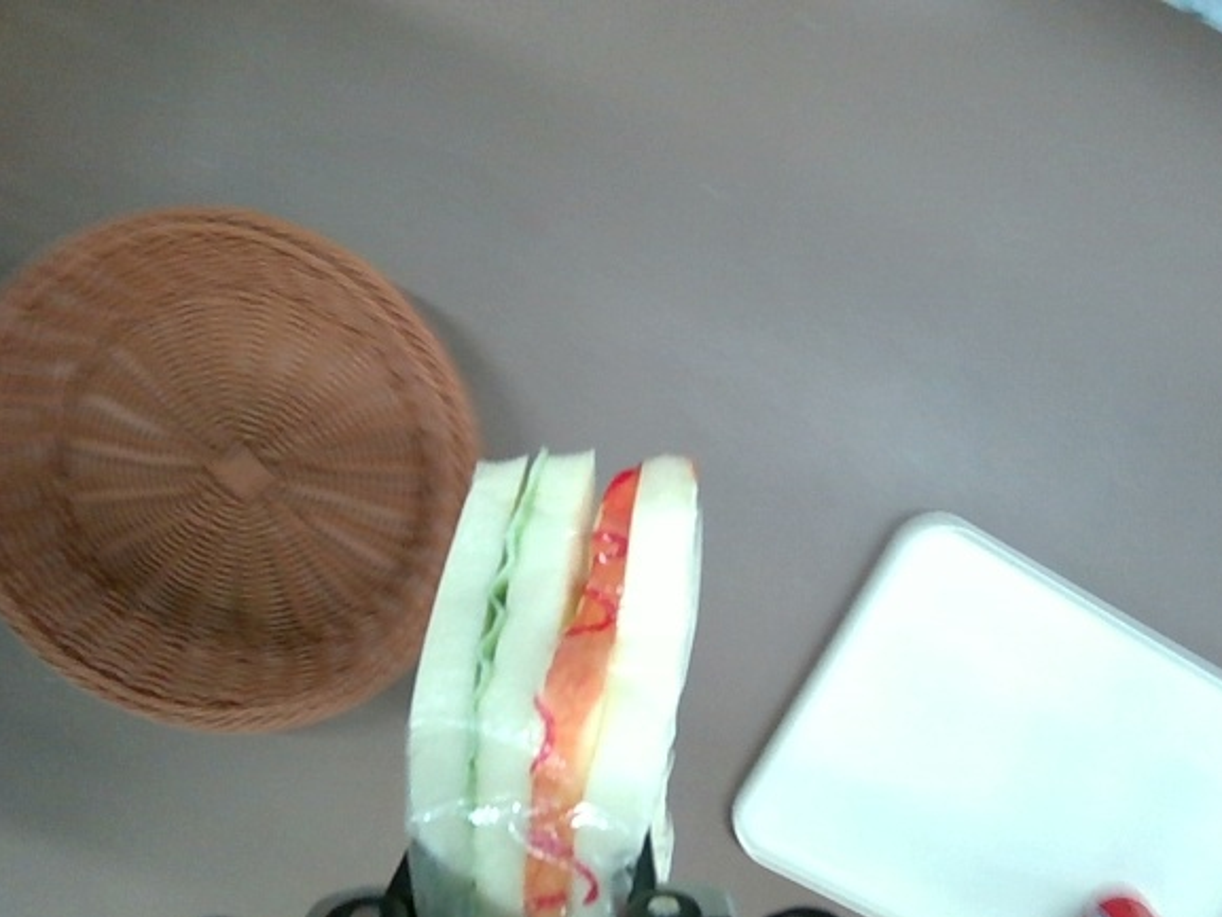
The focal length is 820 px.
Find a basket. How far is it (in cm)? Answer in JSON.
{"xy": [221, 428], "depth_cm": 48.8}
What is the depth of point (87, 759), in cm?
52.5
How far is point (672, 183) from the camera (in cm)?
49.3
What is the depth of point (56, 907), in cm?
53.9
